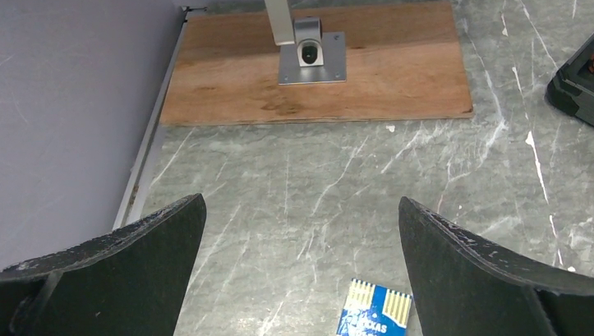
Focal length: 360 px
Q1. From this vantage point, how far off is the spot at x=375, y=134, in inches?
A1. 18.8 inches

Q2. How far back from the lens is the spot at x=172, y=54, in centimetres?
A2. 62.3 centimetres

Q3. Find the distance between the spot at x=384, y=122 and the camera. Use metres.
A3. 0.483 metres

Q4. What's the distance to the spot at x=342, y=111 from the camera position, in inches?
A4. 19.2 inches

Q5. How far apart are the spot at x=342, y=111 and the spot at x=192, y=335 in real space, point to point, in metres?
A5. 0.329 metres

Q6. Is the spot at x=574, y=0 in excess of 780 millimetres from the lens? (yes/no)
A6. no

